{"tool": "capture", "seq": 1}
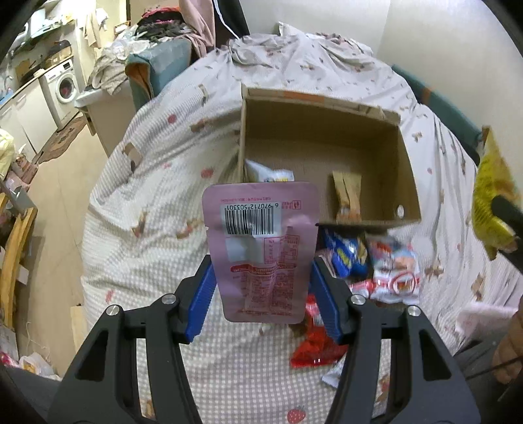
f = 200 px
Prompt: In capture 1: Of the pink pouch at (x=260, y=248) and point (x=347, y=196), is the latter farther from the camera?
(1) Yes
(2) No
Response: (1) Yes

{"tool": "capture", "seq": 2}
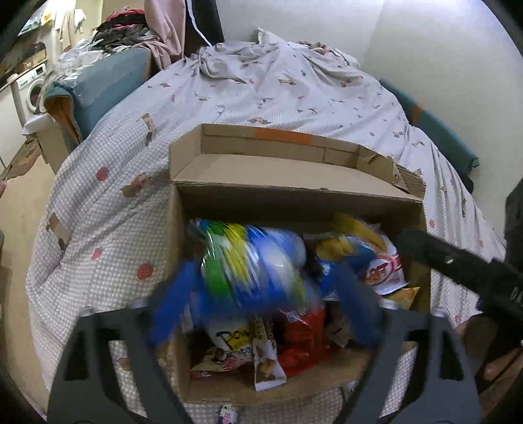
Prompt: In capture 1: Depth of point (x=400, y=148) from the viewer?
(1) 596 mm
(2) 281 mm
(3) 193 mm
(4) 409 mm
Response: (2) 281 mm

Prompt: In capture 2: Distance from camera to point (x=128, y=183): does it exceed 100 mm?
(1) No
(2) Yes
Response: (2) Yes

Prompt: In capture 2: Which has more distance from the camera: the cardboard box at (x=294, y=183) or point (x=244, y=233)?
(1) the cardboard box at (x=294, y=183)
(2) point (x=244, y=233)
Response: (1) the cardboard box at (x=294, y=183)

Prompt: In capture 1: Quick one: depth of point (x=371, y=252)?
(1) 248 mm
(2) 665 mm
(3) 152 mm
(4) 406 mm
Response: (1) 248 mm

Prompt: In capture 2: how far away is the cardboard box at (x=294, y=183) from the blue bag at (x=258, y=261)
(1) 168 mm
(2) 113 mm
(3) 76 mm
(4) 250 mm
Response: (3) 76 mm

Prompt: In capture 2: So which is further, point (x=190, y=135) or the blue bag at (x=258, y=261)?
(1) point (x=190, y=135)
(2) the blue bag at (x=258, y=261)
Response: (1) point (x=190, y=135)

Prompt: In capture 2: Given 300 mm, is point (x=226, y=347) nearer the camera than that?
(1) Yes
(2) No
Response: (1) Yes

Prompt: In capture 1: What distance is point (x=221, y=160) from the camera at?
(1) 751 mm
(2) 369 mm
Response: (2) 369 mm

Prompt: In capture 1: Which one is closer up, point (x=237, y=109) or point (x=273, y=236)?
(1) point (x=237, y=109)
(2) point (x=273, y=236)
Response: (2) point (x=273, y=236)

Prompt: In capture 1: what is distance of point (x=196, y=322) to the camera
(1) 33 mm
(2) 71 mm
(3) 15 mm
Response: (2) 71 mm

